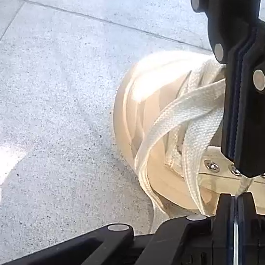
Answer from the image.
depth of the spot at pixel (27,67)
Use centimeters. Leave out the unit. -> 37.5
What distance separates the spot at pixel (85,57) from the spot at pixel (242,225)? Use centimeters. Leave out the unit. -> 26.8
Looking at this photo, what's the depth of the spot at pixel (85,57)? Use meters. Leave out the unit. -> 0.348
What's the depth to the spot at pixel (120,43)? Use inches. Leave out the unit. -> 13.3
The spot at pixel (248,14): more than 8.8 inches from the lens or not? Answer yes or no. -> No
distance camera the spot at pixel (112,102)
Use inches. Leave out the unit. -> 12.6
